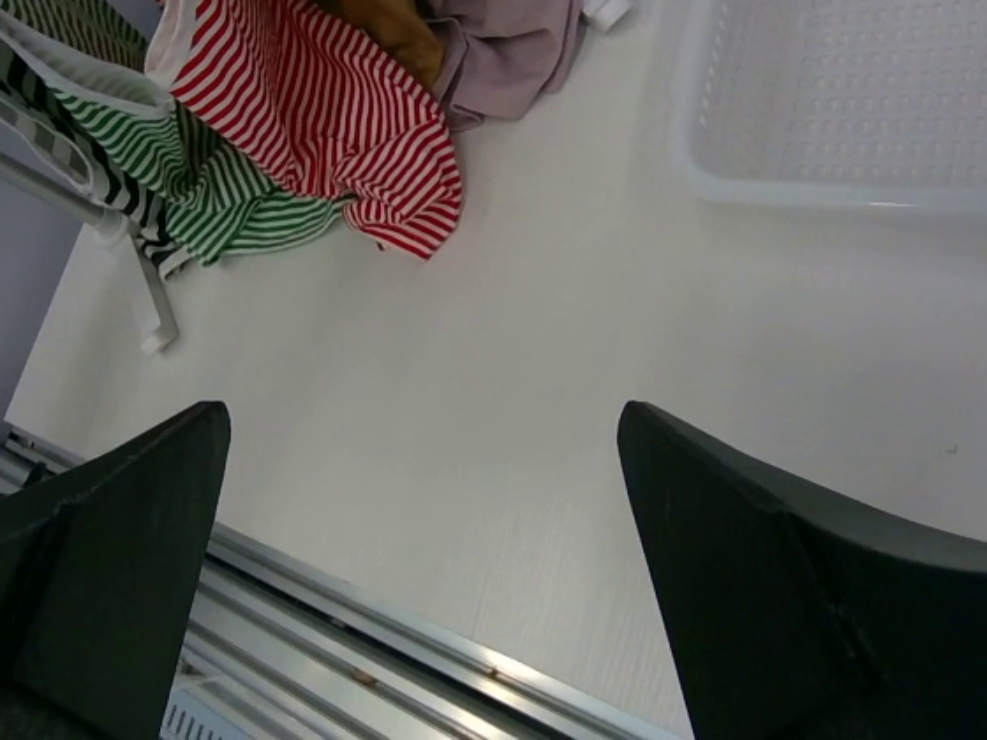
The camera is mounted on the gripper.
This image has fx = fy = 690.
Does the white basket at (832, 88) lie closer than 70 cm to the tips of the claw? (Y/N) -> Y
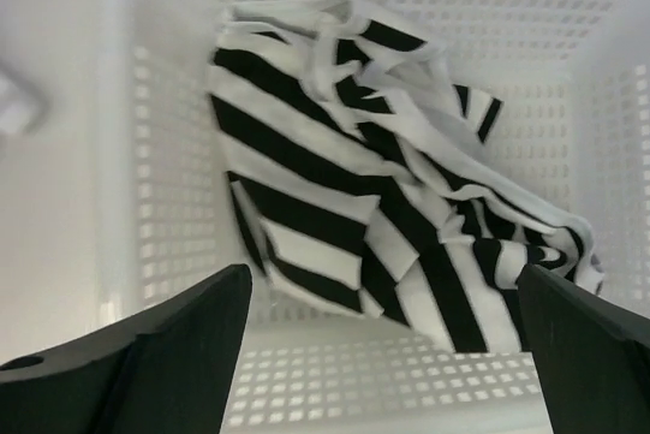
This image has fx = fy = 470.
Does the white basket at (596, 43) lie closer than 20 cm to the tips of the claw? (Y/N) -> N
